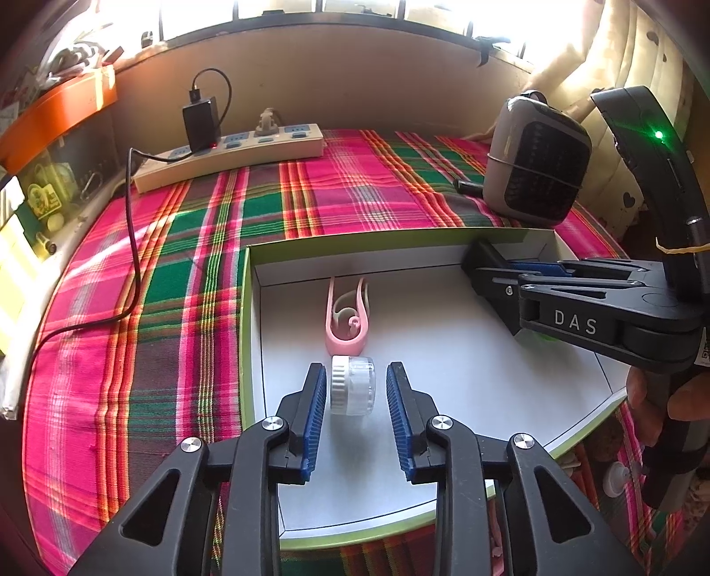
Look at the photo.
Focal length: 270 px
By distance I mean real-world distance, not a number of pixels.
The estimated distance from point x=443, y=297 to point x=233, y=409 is 14.2 cm.
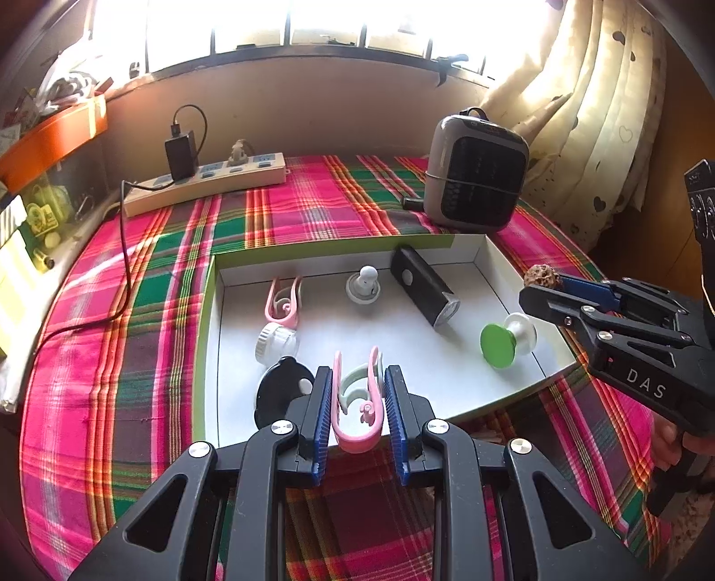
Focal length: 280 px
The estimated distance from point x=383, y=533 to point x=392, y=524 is 0.7 cm.
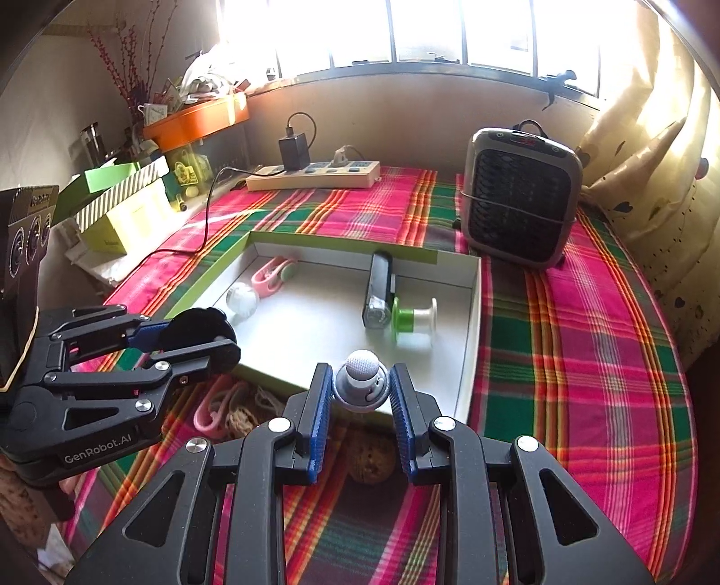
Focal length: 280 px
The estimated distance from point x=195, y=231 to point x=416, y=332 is 38.7 cm.
